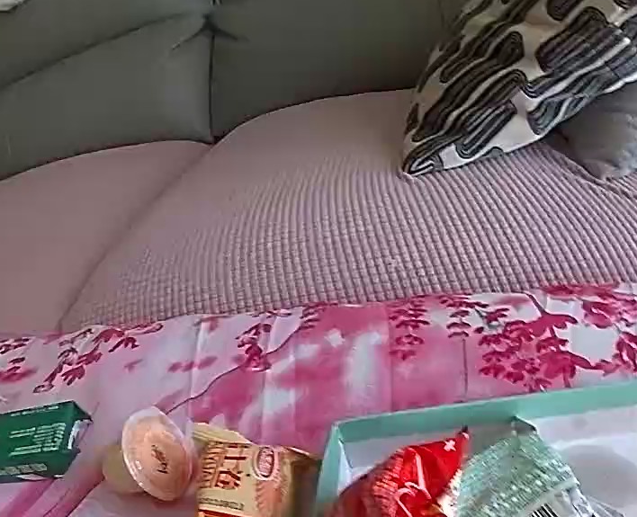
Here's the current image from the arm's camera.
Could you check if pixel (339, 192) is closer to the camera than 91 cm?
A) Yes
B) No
A) Yes

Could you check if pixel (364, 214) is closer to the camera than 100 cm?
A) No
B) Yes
B) Yes

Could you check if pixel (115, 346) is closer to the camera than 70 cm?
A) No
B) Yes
B) Yes

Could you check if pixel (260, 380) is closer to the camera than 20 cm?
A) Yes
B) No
B) No

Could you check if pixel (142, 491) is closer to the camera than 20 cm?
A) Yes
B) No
B) No

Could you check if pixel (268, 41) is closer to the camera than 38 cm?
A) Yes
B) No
B) No

